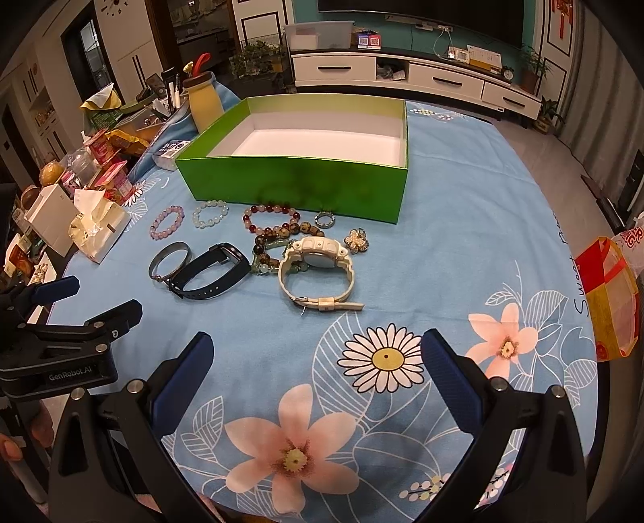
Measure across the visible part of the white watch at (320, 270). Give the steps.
Physical size: about 6.0 cm
Endpoints: (320, 236), (321, 310)
Size in the image = sqrt((321 - 320)^2 + (310 - 236)^2) = 74 px
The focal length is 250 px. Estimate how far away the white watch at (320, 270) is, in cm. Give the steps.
Distance from the camera = focal length * physical size / size in the image = 250 * 6.0 / 74 = 20.3 cm
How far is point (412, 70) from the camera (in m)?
1.261
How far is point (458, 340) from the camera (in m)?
0.183
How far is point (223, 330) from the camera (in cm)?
20.7
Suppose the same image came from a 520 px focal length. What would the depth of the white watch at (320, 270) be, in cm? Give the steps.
Distance from the camera = focal length * physical size / size in the image = 520 * 6.0 / 74 = 42.2 cm
